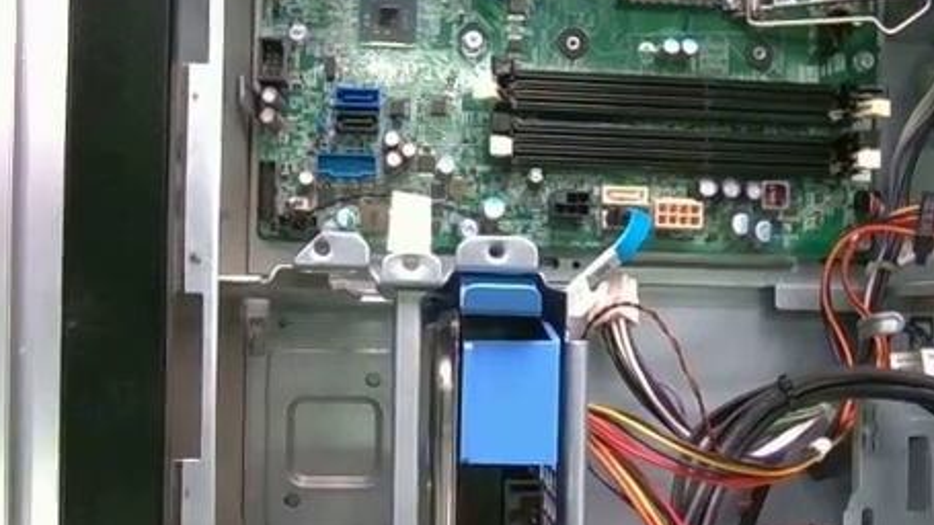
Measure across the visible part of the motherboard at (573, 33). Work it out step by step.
Actual size ≈ 24.3 cm
Opposite edges: (260, 30), (876, 36)
Size in pixels = √((876 − 260)² + (36 − 30)²) = 616 px
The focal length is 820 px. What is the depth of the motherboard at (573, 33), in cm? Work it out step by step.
Depth = focal length × actual size ÷ size in pixels = 820 × 24.3 ÷ 616 = 32.3 cm
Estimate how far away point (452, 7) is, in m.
0.312
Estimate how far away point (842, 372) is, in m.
0.270
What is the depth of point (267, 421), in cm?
31.9
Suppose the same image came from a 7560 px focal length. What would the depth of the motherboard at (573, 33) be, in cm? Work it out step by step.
Depth = focal length × actual size ÷ size in pixels = 7560 × 24.3 ÷ 616 = 298.2 cm
